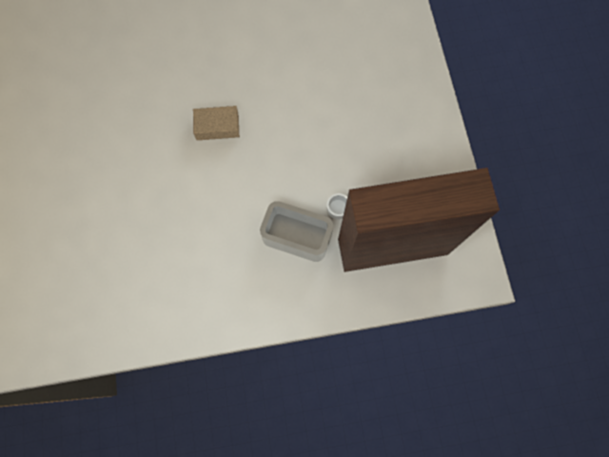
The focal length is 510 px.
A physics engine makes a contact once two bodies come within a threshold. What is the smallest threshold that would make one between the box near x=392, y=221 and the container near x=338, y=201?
33 mm.
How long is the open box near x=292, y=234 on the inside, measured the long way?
93 mm.
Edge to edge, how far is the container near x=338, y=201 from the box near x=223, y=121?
200 mm.
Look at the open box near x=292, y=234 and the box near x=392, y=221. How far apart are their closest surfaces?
12 mm.
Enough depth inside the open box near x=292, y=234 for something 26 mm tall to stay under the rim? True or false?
True.
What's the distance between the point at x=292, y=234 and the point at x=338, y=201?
99 mm.
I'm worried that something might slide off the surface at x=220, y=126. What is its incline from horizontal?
1 degree.
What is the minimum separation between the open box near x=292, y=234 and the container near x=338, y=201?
16 mm.
